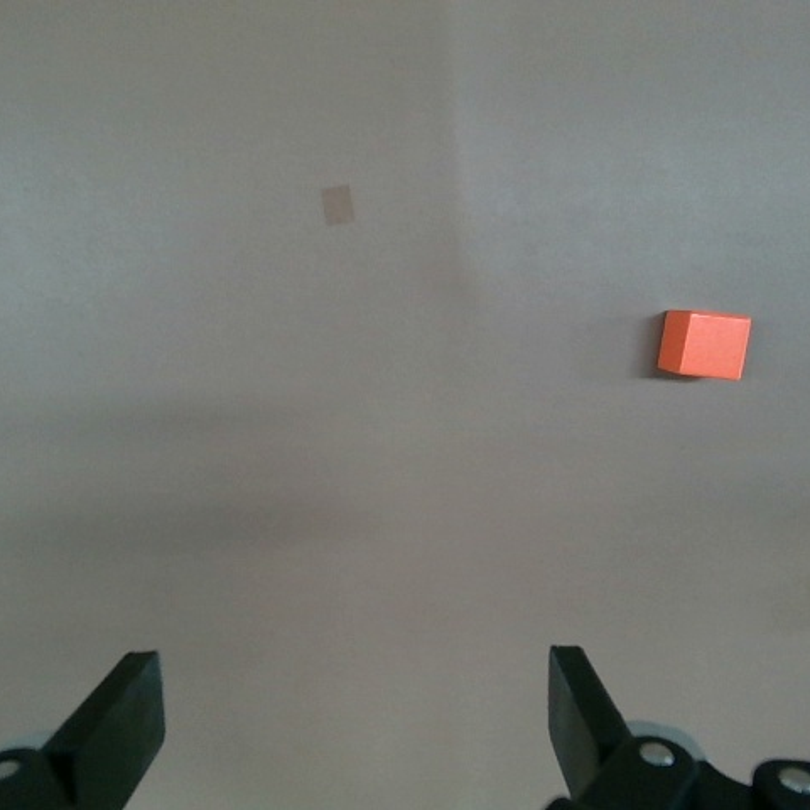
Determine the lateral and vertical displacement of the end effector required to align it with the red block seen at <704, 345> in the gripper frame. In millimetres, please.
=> Move 243 millimetres to the right and 84 millimetres up.
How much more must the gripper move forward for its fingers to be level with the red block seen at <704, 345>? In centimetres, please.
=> Something like 34.5 centimetres.
